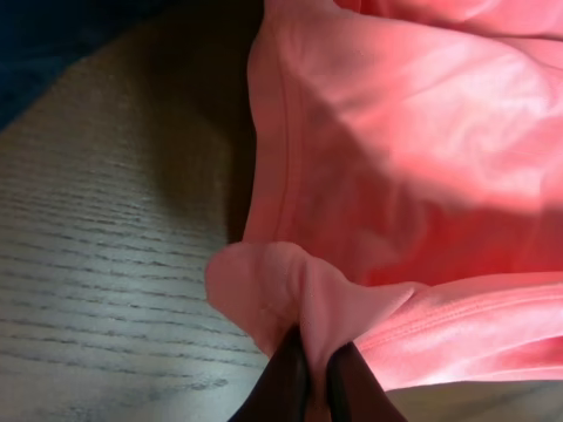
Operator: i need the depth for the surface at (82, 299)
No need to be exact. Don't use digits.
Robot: One hundred sixty-five millimetres
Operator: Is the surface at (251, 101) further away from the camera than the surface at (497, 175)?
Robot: No
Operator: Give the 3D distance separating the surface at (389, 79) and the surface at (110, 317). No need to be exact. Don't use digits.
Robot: One hundred fifty-nine millimetres
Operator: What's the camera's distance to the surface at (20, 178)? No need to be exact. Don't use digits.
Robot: One hundred fifty-one millimetres
